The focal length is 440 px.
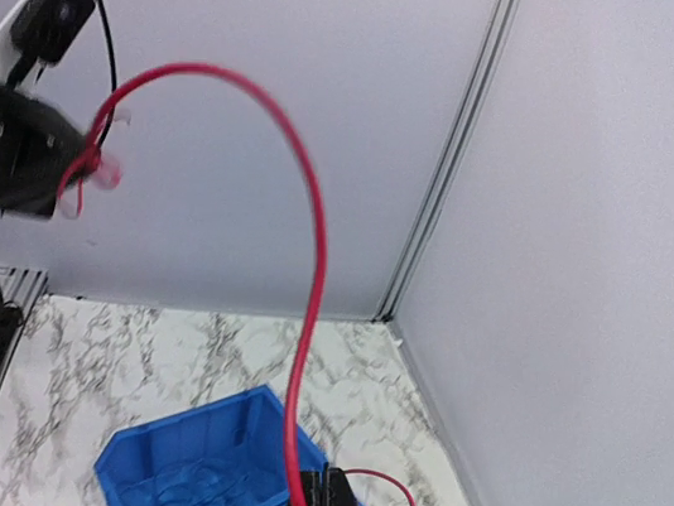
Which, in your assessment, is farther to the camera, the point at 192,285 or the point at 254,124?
the point at 192,285

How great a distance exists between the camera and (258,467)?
0.533 m

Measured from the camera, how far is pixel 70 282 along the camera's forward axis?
0.751 metres

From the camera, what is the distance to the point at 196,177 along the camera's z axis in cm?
71.0

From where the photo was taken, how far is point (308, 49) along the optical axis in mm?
640

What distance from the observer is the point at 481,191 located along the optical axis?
71.7cm

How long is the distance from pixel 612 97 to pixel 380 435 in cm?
59.8

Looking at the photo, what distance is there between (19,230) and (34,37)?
25.72 inches

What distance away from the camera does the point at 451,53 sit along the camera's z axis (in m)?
0.700

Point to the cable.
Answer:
(321, 222)

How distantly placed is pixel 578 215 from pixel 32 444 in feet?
2.577

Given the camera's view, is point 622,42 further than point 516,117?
No

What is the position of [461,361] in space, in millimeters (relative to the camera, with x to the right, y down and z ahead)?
(214, 184, 710)

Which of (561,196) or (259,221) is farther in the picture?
(259,221)

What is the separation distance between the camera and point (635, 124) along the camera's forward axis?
0.426 m

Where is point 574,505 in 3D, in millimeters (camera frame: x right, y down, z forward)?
(302, 311, 425)

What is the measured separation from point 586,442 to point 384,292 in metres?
0.574

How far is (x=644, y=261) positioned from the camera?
40.8cm
